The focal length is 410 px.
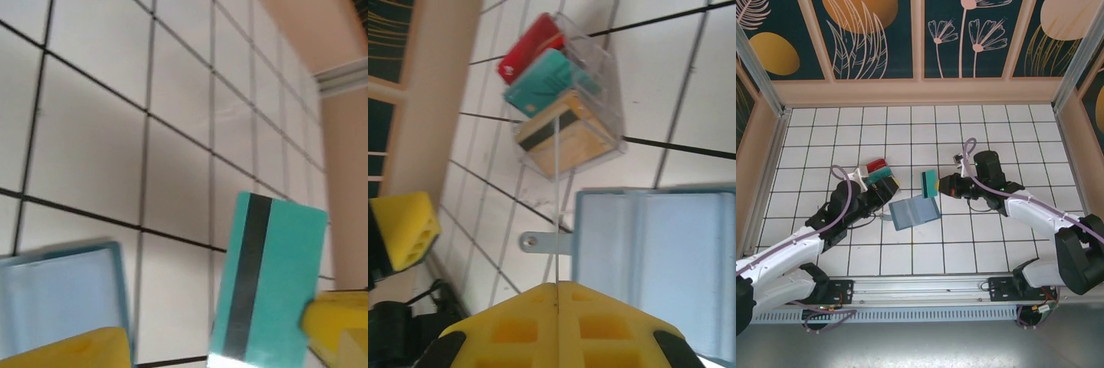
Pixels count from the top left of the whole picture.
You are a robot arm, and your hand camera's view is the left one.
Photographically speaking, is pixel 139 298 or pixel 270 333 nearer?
pixel 270 333

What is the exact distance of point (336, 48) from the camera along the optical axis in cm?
76.6

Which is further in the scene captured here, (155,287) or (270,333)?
(155,287)

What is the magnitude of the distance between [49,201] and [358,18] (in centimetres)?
65.6

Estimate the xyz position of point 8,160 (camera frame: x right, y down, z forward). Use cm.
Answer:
(-9.8, -1.3, 24.2)

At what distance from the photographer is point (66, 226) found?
10.43 inches

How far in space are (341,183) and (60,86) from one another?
634 mm

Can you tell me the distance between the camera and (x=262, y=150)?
535mm

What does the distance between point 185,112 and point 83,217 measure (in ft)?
0.550

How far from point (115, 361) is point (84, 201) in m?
0.202

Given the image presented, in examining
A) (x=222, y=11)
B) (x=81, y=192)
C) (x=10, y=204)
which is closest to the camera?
(x=10, y=204)

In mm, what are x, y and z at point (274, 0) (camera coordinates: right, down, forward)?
(146, -296, 654)

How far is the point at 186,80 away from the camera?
410 mm

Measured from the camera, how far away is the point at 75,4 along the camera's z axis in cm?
30.6

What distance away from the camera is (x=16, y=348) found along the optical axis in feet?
0.707

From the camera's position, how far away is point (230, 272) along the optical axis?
0.641 feet

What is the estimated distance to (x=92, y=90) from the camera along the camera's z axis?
0.305 meters
